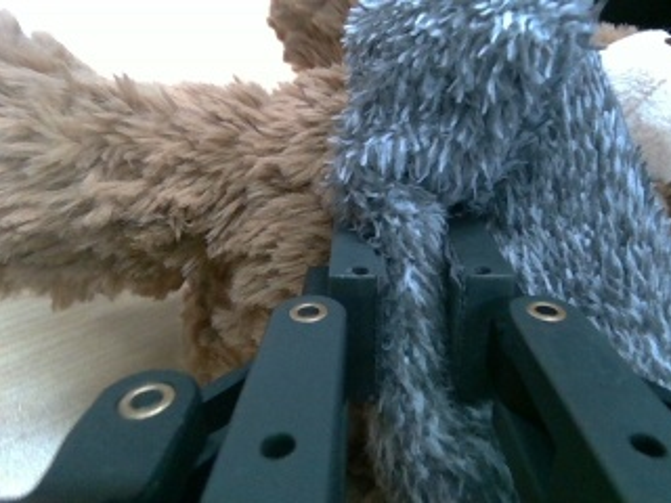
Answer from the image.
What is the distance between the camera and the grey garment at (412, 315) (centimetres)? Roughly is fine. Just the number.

8

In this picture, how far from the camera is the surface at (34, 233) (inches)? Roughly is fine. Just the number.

4

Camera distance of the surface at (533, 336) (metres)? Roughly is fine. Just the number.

0.06

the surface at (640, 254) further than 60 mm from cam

Yes.

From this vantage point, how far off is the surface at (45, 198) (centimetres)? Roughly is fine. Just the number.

11

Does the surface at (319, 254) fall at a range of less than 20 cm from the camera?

Yes.

